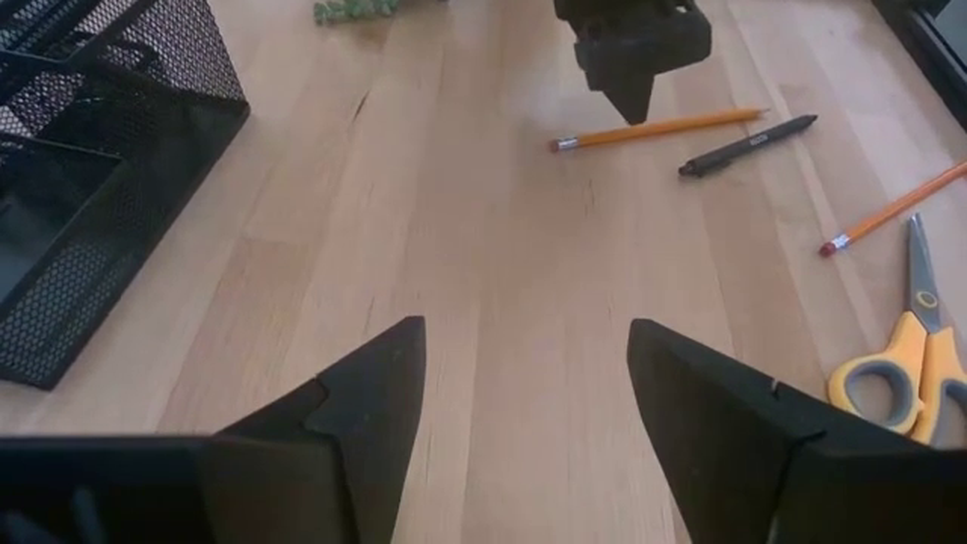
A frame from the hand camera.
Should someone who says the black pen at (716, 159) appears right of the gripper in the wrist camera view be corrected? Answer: no
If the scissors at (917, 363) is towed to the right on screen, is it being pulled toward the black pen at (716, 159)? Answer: no
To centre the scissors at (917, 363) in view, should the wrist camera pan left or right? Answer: right
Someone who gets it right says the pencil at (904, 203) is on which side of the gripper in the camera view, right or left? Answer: right
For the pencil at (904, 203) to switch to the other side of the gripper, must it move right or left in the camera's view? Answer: left
